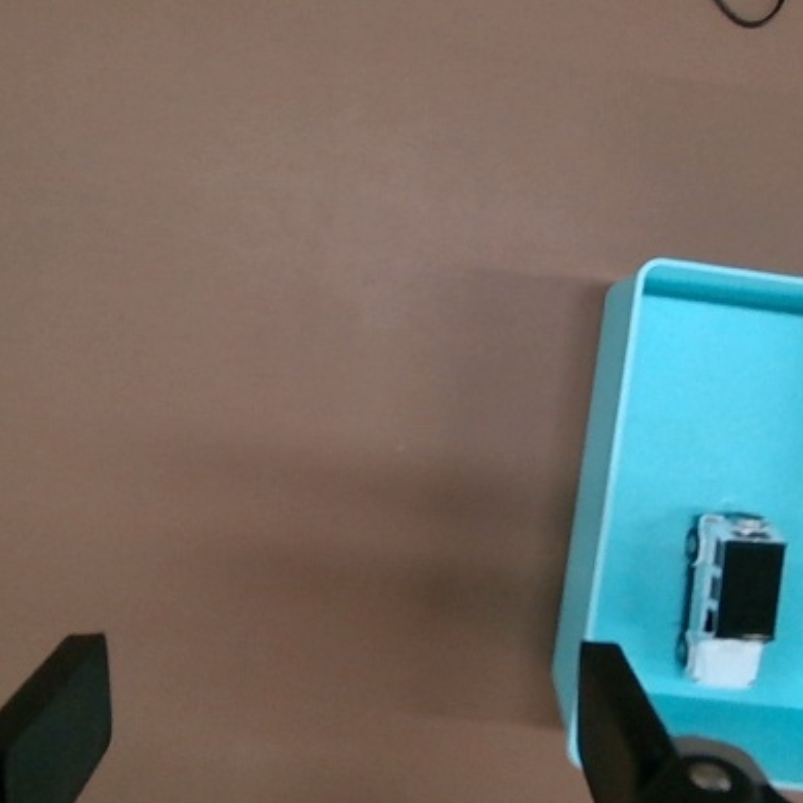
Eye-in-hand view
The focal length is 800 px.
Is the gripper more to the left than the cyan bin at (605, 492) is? Yes
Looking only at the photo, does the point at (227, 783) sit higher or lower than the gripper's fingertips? Lower
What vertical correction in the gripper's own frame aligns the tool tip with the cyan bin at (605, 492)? Down by 0.053 meters
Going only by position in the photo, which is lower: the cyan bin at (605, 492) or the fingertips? The fingertips
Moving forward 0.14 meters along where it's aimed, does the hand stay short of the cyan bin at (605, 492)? Yes
